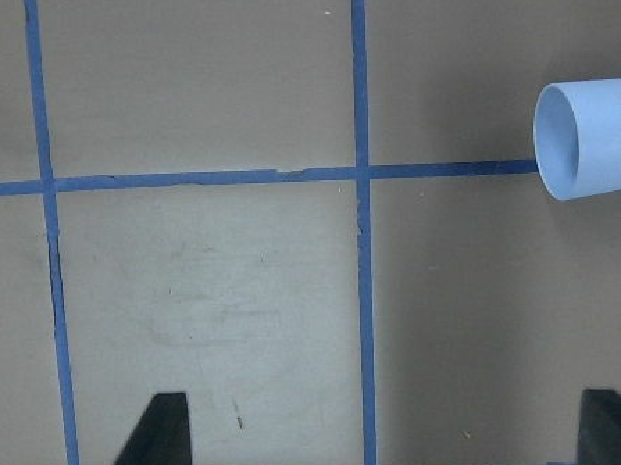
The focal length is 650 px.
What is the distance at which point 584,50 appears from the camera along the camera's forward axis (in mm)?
455

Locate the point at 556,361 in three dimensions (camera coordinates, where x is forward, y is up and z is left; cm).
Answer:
(48.3, -9.8, -18.6)

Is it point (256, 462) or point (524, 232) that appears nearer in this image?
point (524, 232)

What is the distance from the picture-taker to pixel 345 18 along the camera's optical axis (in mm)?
466

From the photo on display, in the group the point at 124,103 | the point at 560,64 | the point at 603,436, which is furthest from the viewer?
the point at 124,103

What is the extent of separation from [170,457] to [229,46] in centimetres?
39.0

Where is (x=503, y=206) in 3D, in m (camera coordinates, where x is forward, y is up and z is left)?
(0.472, 0.019, -0.142)

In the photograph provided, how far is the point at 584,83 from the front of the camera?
1.320 ft

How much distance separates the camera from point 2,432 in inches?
20.77

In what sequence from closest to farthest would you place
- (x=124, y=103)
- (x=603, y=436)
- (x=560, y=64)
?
1. (x=603, y=436)
2. (x=560, y=64)
3. (x=124, y=103)

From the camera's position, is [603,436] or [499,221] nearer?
[603,436]

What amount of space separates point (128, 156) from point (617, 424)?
0.428m

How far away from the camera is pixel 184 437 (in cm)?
14.0

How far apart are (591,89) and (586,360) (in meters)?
0.207

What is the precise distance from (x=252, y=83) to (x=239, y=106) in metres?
0.018

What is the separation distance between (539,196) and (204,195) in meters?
0.247

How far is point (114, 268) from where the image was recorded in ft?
1.650

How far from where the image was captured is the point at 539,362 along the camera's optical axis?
0.484 metres

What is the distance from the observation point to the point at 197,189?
490mm

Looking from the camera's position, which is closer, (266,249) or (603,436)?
(603,436)

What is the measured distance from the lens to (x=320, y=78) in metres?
0.472

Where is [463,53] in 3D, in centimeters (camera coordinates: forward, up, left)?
(46.2, 12.8, -10.9)

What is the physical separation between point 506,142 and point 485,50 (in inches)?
2.62
